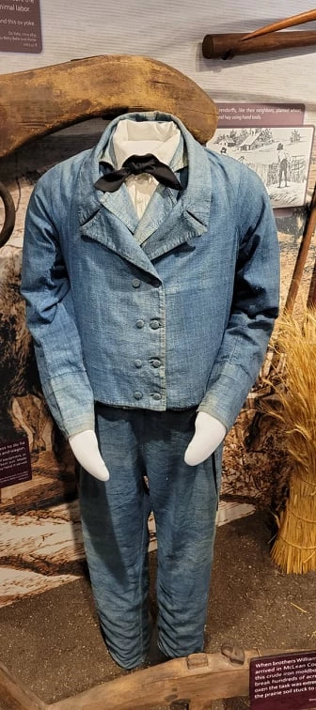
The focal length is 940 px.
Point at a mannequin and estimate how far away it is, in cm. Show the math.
Position in the image: (150, 356)
Opposite edges: (138, 664), (153, 112)
Size in the image = sqrt((153 - 138)^2 + (664 - 112)^2) = 552 px
Real size: about 129.2 cm
Distance from the camera = focal length * real size / size in the image = 940 * 129.2 / 552 = 220.0 cm
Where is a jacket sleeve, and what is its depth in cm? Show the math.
Position in the image: (53, 317)
Opposite edges: (38, 182), (71, 434)
Size in the image = sqrt((71 - 38)^2 + (434 - 182)^2) = 254 px
Real size: about 59.9 cm
Distance from the camera = focal length * real size / size in the image = 940 * 59.9 / 254 = 221.7 cm
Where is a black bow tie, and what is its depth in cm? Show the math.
Position in the image: (137, 169)
Opposite edges: (95, 182), (171, 170)
Size in the image = sqrt((171 - 95)^2 + (182 - 170)^2) = 77 px
Real size: about 17.0 cm
Distance from the camera = focal length * real size / size in the image = 940 * 17.0 / 77 = 207.5 cm
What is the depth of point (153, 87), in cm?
233.8
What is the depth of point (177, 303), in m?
2.13
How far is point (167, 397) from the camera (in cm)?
220.4
